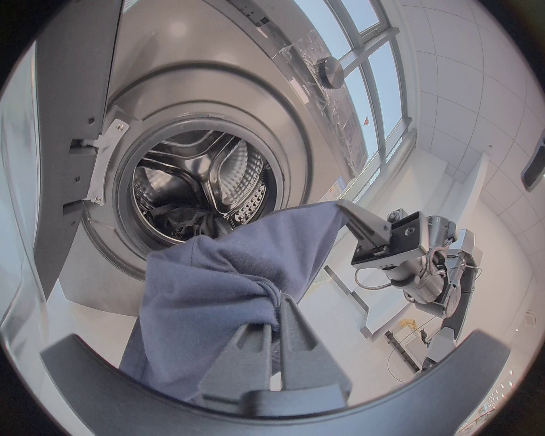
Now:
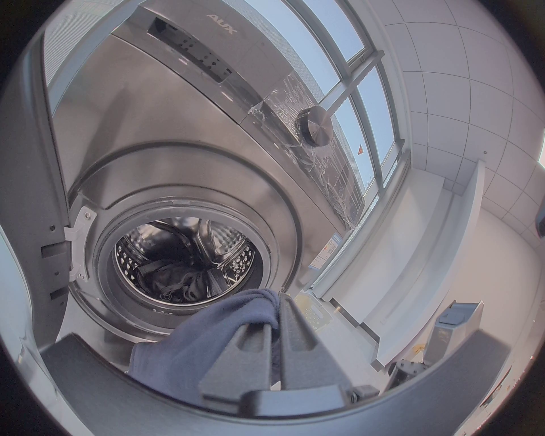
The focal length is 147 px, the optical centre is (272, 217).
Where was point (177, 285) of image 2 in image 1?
[189, 221]
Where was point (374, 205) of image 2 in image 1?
[375, 178]
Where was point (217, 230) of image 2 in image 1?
[226, 179]
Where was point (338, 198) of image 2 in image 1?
[345, 140]
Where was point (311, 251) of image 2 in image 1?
[319, 189]
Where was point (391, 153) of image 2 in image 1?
[397, 129]
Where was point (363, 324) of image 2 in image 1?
[354, 292]
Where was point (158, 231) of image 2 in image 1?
[169, 179]
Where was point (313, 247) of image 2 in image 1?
[321, 186]
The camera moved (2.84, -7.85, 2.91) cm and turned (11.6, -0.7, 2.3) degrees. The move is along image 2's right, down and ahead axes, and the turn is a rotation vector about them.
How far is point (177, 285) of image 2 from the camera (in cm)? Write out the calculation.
Same point in image 1: (189, 221)
Lens distortion: too large to triangulate
Depth ≈ 31.1 cm
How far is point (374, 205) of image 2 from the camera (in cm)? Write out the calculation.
Same point in image 1: (375, 178)
Lens distortion: too large to triangulate
Depth ≈ 199.1 cm
